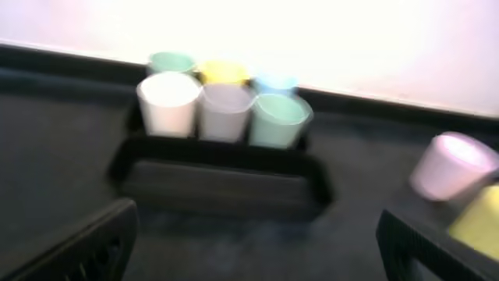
In reality, the white cup @ (168,90) is 70mm wide.
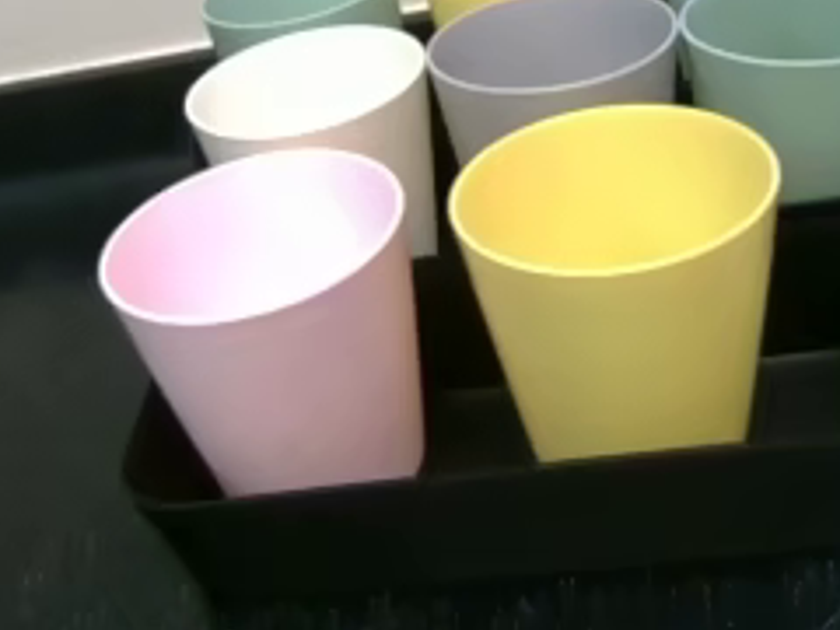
In reality, the pink cup @ (257,260) is 66mm wide.
